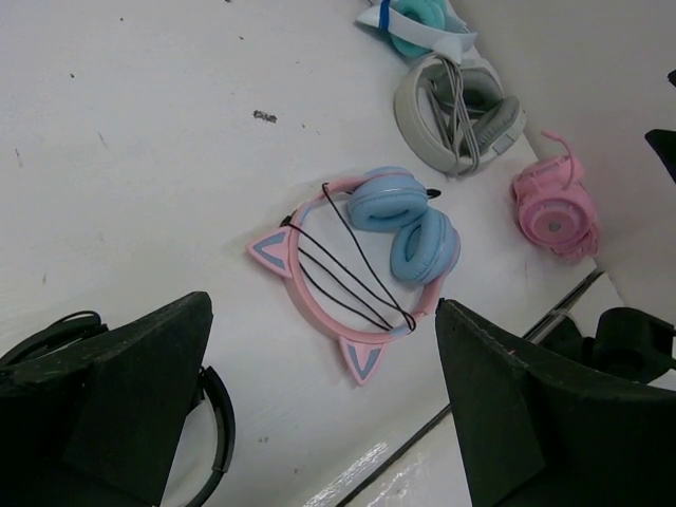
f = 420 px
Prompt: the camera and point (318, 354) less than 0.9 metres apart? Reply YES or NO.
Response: YES

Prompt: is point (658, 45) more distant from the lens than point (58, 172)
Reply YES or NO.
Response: YES

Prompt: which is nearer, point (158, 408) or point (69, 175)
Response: point (158, 408)

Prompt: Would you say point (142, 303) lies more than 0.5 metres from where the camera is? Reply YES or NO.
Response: NO

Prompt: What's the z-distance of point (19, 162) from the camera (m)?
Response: about 0.322 metres

